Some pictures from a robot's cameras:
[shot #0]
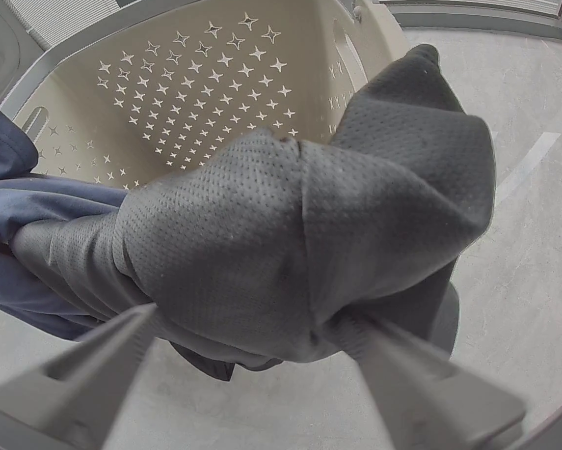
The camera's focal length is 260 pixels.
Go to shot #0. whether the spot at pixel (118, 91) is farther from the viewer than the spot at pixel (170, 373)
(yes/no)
No.

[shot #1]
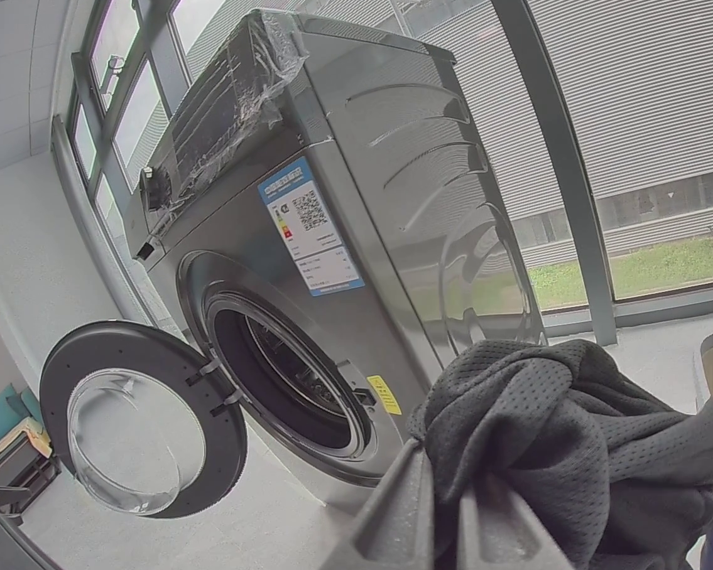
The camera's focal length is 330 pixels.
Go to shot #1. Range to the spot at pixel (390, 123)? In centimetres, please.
About 31.1 centimeters.

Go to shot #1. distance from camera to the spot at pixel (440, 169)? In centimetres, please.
About 37.3 centimeters.

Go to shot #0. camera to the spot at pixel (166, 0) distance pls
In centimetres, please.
About 18.1 centimeters.

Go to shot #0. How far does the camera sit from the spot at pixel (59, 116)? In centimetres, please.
About 24.4 centimeters.

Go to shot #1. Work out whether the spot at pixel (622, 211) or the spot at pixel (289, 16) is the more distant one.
The spot at pixel (622, 211).

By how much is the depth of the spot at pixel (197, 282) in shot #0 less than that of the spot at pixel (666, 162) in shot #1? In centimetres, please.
50.3 centimeters.

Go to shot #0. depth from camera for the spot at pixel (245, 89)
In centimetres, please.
About 29.6 centimeters.

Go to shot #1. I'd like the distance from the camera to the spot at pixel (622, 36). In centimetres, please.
About 50.1 centimeters.

